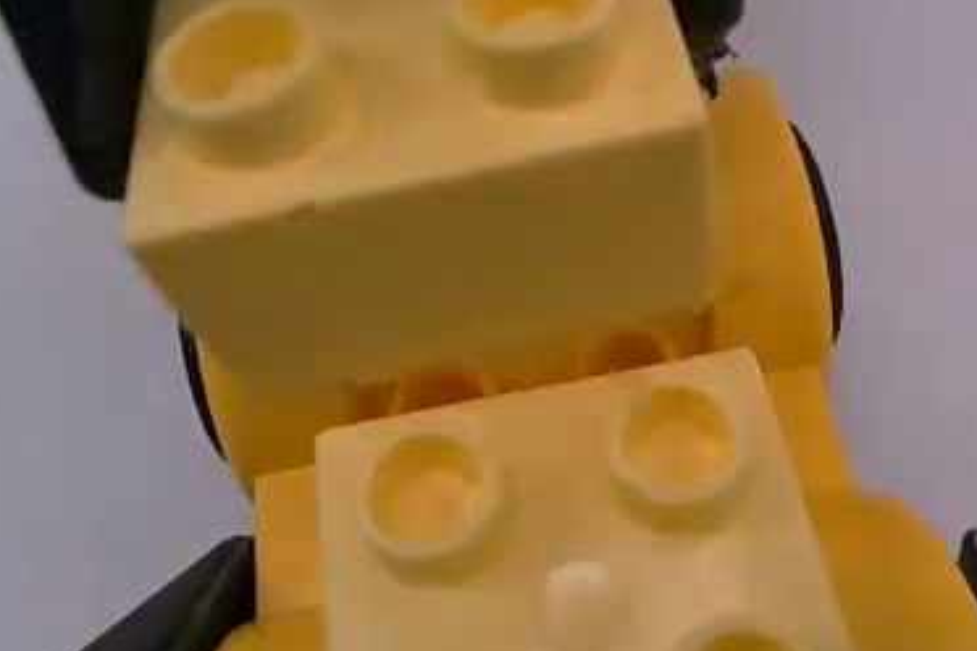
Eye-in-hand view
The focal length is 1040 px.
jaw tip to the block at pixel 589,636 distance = 1.3 inches
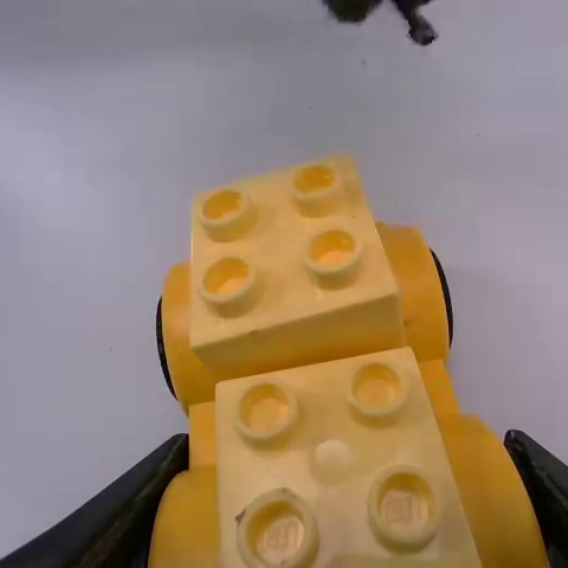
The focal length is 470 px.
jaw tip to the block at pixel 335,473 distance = 1.3 inches
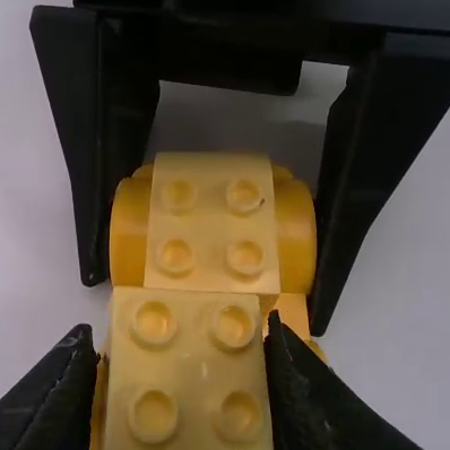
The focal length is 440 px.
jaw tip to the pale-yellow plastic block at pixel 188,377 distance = 0.3 inches
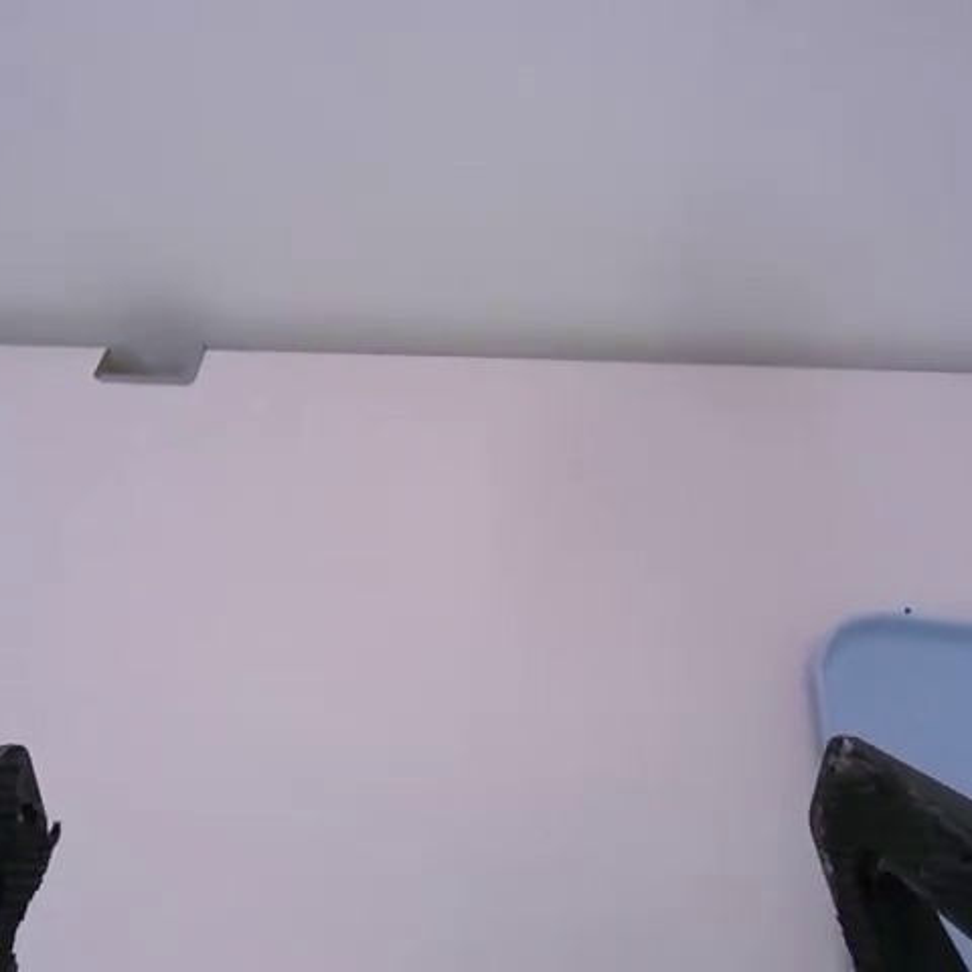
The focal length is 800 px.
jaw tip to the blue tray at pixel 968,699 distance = 13.0 inches
